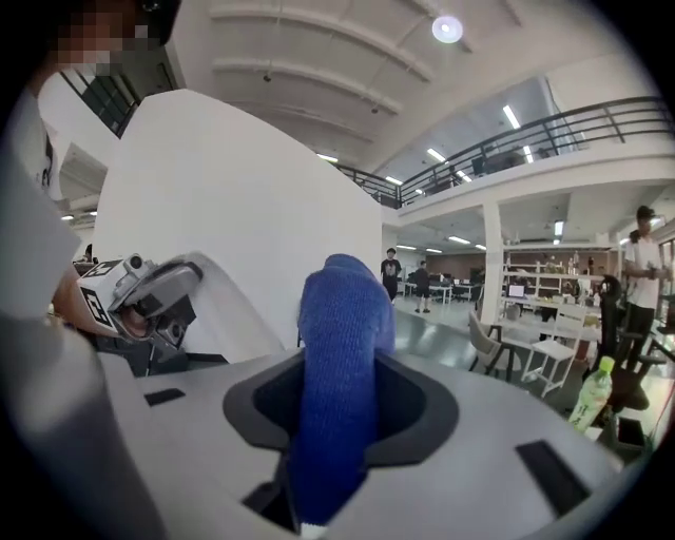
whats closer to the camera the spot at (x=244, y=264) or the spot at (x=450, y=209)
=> the spot at (x=244, y=264)
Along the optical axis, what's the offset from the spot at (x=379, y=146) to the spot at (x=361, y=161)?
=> 3.9 feet
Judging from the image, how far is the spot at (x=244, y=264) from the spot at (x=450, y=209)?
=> 12.1 feet
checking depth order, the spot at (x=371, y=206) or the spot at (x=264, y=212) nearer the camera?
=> the spot at (x=264, y=212)
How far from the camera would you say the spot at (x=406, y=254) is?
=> 22.7 feet
